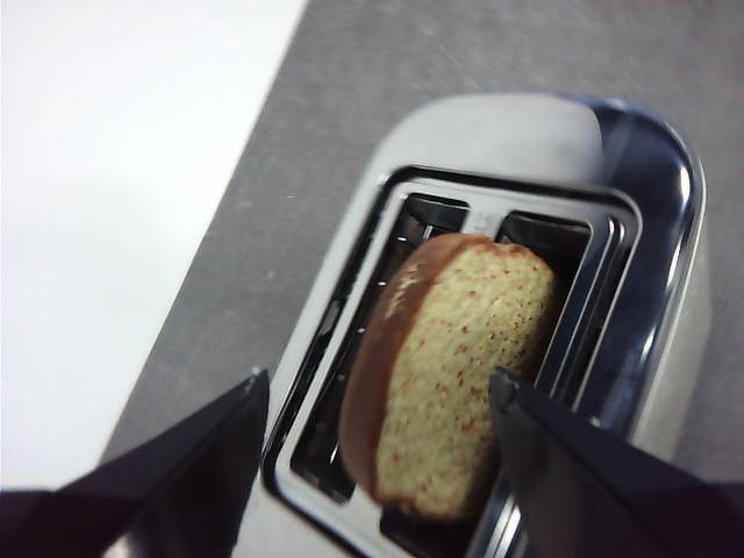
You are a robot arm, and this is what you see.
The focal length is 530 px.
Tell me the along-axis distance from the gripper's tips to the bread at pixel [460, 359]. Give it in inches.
In the gripper's forward direction, the gap from the tips to the bread at pixel [460, 359] measures 2.2 inches.
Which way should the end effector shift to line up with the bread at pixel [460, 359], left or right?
Aligning the TCP with the bread at pixel [460, 359] requires a shift to the right.
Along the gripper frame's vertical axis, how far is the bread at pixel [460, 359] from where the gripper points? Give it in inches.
In gripper coordinates, the vertical correction needed to align with the bread at pixel [460, 359] is 1.0 inches down.
